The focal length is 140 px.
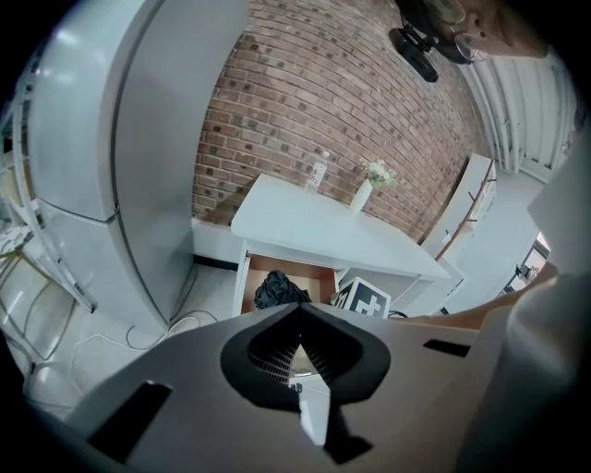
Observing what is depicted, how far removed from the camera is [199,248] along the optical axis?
846 millimetres

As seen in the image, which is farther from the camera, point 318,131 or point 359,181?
point 359,181

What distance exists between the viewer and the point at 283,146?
0.651m

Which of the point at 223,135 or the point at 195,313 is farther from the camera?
the point at 195,313

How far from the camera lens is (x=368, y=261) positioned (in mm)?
327

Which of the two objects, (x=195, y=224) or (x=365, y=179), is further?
(x=365, y=179)

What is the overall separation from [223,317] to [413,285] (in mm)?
1071

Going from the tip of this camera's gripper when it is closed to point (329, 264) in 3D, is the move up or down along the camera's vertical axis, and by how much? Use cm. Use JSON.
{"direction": "down", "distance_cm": 3.2}

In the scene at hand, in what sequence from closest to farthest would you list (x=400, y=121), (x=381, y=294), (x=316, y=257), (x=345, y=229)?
(x=381, y=294), (x=316, y=257), (x=345, y=229), (x=400, y=121)

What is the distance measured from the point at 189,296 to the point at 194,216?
0.493 meters

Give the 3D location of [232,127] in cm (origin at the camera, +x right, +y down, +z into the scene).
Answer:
(-31.5, -53.3, 55.0)

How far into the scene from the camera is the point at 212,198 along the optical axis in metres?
0.728

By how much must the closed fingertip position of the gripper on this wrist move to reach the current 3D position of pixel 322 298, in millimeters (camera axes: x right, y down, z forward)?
(84, 170, 350)

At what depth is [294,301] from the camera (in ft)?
0.783

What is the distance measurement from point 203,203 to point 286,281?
0.764m

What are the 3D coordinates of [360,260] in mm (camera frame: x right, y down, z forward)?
(154, 62, 316)

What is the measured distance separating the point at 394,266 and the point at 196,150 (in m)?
0.935

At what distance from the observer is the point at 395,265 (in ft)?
1.247

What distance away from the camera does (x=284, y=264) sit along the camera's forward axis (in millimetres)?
391

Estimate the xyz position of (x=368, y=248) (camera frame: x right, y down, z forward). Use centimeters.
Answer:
(22.6, 4.0, 40.7)

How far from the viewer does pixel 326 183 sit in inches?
31.57

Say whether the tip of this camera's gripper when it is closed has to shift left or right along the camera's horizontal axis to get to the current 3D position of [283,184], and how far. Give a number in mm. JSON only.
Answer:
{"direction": "left", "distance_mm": 75}

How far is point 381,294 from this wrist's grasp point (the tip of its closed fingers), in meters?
0.132

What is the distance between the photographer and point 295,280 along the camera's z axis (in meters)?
0.479

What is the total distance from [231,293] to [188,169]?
76.3cm

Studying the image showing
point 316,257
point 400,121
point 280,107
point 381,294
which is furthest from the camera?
point 400,121

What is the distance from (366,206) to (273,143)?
28.94 inches
